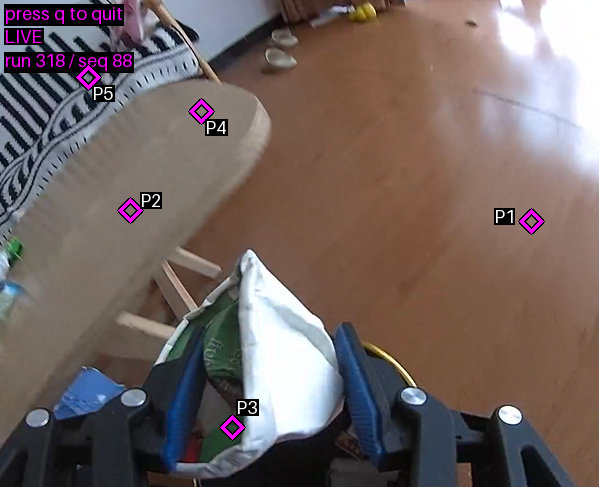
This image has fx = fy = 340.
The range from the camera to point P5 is 124.1 centimeters.
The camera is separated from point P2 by 25.8 centimeters.
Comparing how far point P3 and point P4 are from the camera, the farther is point P4.
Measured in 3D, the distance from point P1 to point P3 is 69.9 centimeters.
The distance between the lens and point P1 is 56.5 centimeters.
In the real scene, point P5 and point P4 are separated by 147.5 centimeters, point to point.
